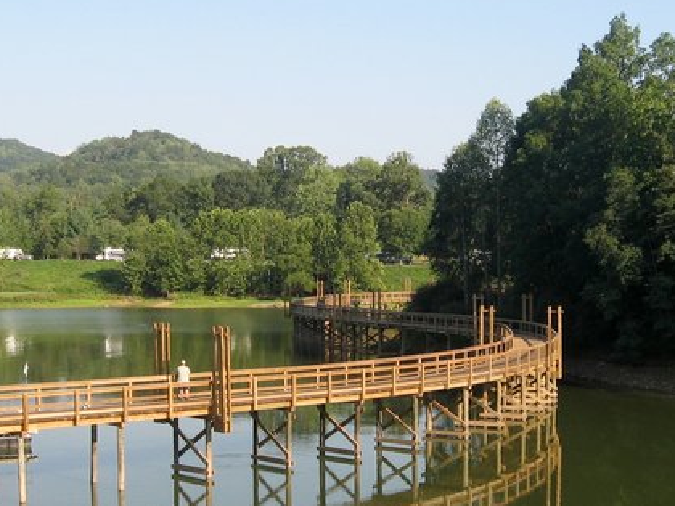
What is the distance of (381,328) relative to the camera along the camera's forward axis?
57.5 meters

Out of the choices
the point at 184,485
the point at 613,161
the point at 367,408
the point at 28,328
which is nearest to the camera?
the point at 184,485

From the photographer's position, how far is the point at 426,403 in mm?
31260

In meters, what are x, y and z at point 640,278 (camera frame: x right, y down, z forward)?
(12.31, 1.05, 44.80)

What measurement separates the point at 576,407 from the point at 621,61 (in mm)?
23378

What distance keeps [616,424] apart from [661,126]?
688 inches

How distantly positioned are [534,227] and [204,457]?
29.1 m

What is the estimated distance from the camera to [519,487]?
27043mm

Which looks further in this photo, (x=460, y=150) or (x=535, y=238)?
(x=460, y=150)

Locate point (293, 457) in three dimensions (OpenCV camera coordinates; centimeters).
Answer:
(-119, 552, 3000)

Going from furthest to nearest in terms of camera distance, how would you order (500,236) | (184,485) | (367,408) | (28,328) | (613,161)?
(28,328), (500,236), (613,161), (367,408), (184,485)

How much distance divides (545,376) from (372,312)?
739 inches

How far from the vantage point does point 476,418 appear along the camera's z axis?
34.6 m

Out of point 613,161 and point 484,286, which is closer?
point 613,161

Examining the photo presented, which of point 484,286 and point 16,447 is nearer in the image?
point 16,447

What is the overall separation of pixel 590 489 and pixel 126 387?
11.5 meters

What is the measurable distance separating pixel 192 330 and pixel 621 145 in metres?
35.2

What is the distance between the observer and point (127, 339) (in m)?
67.3

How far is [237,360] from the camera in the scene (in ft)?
181

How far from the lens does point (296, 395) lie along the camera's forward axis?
26.4 m

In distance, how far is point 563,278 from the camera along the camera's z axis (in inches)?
2011

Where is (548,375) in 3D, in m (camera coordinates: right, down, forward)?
(7.17, 4.14, 37.40)

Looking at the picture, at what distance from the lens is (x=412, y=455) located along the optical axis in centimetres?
2978
